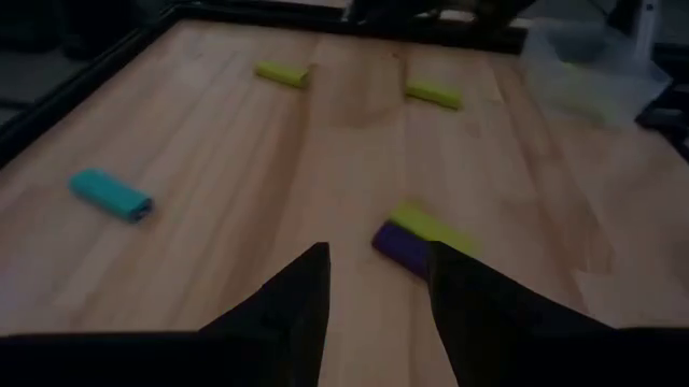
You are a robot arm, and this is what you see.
To stretch a string straight from the camera to one object, which needs the shorter string, the smooth rounded yellow-green bar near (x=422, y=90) or the dark purple block near (x=395, y=242)? Return JSON.
=> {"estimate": "the dark purple block"}
If the photo is cropped starting at the lower edge, would the dark purple block near (x=395, y=242) be removed before the smooth rounded yellow-green bar? Return JSON.
=> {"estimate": "yes"}
If the smooth rounded yellow-green bar were put where the dark purple block near (x=395, y=242) is and the dark purple block near (x=395, y=242) where the smooth rounded yellow-green bar is, would the dark purple block near (x=395, y=242) be moving away from the camera? Return JSON.
=> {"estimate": "yes"}
Which side of the dark purple block near (x=395, y=242) would I tap, left or right as seen in the image, to move it closer to the yellow-green block near (x=291, y=75)? Return JSON.
=> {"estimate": "right"}
Viewed upside down, would the dark purple block near (x=395, y=242) look lower in the photo than the smooth rounded yellow-green bar? Return JSON.
=> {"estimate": "no"}
From this camera angle, which side of the yellow-green block near (x=291, y=75) should you search to find the smooth rounded yellow-green bar: right or left? Return JSON.
=> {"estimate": "right"}
